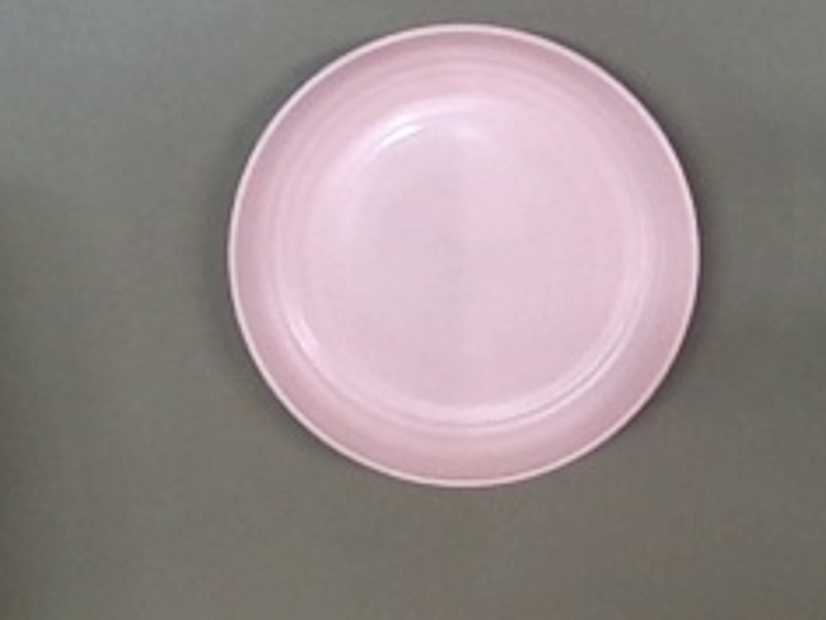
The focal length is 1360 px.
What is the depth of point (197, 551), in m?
0.625
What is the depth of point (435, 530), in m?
0.619
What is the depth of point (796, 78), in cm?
57.8
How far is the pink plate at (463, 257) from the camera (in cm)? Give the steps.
Real size ≈ 20.2 cm
Edges: (229, 255), (698, 255)
Size in the image = 698 - 229 = 469 px
Distance = focal length × real size / size in the image = 1360 × 20.2 / 469 = 58.6 cm
